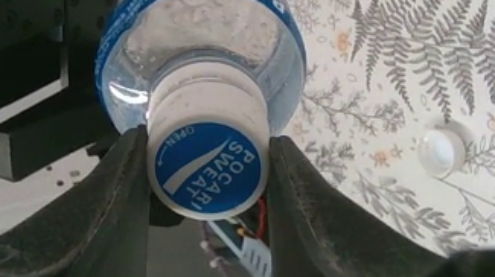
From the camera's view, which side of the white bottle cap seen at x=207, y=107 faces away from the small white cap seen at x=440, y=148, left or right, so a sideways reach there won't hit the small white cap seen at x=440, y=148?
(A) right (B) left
B
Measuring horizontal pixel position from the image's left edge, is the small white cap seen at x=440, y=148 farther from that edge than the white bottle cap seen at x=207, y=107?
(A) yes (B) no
A
